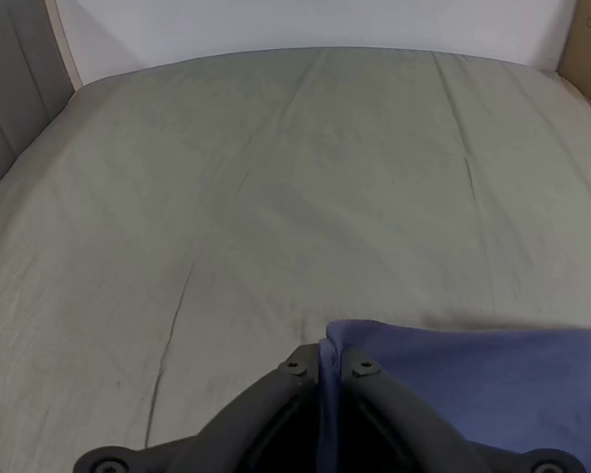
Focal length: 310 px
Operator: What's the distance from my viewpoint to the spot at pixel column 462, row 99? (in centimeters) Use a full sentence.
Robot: From the lens, the spot at pixel column 462, row 99 is about 46.6 centimeters away.
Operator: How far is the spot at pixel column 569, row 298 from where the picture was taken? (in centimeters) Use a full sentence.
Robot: The camera sees the spot at pixel column 569, row 298 at a depth of 21.9 centimeters.
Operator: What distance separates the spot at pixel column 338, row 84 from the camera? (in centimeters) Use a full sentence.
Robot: The depth of the spot at pixel column 338, row 84 is 51.3 centimeters.
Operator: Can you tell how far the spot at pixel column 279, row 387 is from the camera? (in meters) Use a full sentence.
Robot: Looking through the camera, the spot at pixel column 279, row 387 is about 0.084 meters away.
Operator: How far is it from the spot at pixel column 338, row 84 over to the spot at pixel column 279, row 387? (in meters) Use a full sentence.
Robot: Measured point to point, the spot at pixel column 338, row 84 and the spot at pixel column 279, row 387 are 0.544 meters apart.
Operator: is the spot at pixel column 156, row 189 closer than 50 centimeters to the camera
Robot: yes
